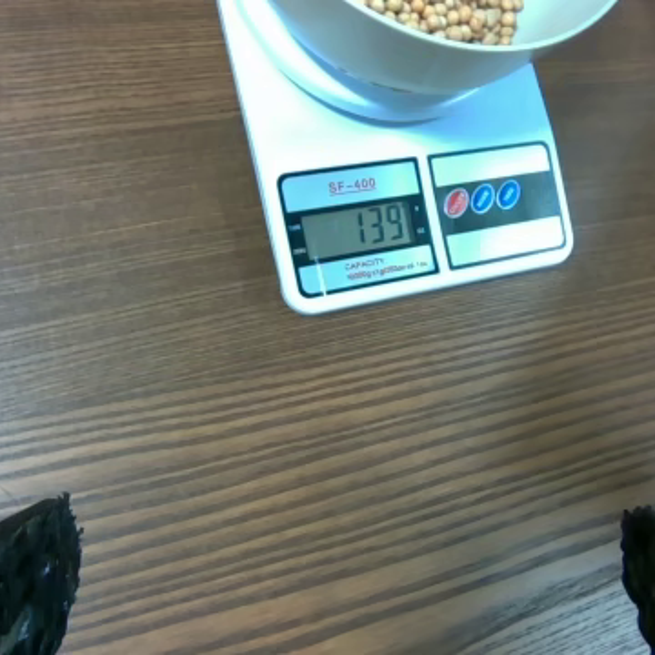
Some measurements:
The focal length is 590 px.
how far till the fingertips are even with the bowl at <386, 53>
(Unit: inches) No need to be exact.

About 6 in

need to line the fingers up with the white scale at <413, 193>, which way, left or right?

Right

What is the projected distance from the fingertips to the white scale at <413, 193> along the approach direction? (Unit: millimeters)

About 204 mm

